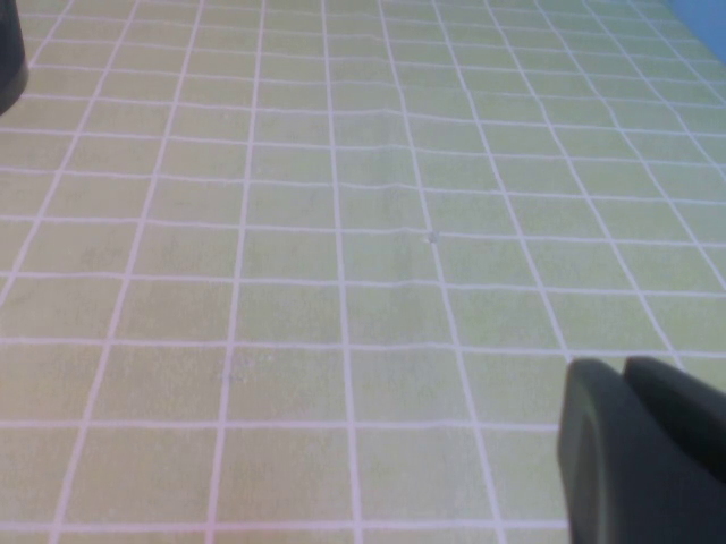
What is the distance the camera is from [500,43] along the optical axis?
0.59m

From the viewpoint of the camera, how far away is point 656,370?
0.358ft

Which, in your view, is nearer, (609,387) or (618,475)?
(618,475)

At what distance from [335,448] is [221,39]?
38.7 centimetres

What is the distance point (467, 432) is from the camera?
0.29 m

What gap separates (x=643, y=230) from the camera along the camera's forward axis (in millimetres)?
410

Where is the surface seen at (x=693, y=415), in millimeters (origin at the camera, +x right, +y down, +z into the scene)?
(45, 18, 95)

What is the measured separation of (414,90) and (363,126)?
72 mm

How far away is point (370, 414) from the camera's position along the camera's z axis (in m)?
0.29

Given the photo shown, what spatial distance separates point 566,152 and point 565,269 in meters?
0.13

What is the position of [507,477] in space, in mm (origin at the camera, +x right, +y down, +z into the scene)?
(58, 76, 273)

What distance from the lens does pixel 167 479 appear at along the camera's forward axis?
10.10 inches

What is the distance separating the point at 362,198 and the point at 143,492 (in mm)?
213

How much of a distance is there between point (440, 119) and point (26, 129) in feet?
0.88

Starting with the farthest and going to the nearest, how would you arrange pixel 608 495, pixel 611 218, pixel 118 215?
pixel 611 218 → pixel 118 215 → pixel 608 495

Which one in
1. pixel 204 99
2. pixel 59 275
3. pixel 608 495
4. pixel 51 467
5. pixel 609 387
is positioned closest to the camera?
pixel 608 495

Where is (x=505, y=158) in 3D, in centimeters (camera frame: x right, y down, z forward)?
(9.5, -8.5, 45.5)

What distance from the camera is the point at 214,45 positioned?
532mm

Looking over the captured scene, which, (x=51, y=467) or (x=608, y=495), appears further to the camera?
(x=51, y=467)

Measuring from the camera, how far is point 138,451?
264 mm

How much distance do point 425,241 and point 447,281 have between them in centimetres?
3.3

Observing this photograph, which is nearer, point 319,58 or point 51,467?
point 51,467

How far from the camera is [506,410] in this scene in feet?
0.98
